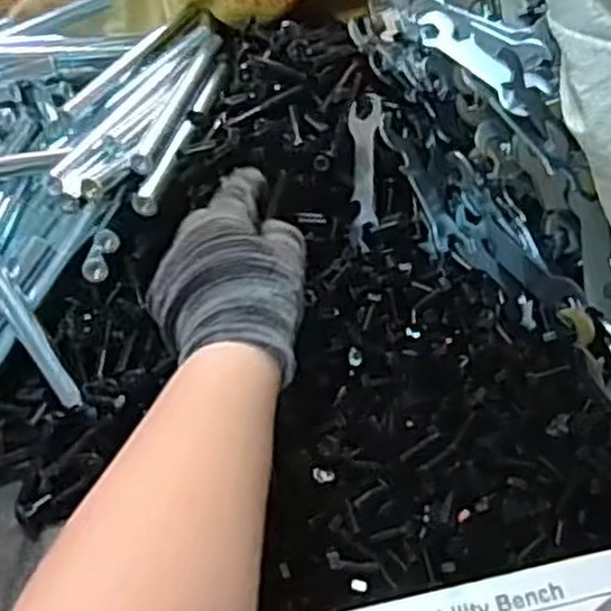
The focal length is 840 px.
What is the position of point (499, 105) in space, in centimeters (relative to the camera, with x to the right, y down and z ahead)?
(11.2, -11.5, 46.7)

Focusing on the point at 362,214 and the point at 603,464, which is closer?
the point at 603,464

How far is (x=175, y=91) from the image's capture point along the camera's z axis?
1.891ft

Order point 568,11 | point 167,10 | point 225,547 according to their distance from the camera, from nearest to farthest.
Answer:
1. point 225,547
2. point 568,11
3. point 167,10

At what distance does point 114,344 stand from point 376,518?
188 mm

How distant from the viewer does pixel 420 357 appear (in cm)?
45.6

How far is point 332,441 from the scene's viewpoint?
0.46 meters

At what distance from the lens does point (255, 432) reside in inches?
14.05

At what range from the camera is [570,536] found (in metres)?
0.44

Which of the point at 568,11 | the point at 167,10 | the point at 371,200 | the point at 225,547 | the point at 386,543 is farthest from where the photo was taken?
the point at 167,10

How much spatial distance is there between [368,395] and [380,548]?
79mm

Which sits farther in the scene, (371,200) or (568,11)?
(371,200)

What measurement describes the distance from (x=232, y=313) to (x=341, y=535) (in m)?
0.13

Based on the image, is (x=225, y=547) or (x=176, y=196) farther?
(x=176, y=196)

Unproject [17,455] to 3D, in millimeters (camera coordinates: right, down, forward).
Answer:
(-172, 89, 531)

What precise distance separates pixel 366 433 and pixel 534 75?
0.737 ft

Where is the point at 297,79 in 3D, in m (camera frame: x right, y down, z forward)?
(-0.005, -0.150, 0.547)

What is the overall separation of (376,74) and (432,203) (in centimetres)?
9.0

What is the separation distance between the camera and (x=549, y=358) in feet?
1.48

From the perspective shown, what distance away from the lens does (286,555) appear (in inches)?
17.35

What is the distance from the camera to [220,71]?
2.046 ft

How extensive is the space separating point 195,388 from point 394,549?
15.0 cm

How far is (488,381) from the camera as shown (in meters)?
0.45
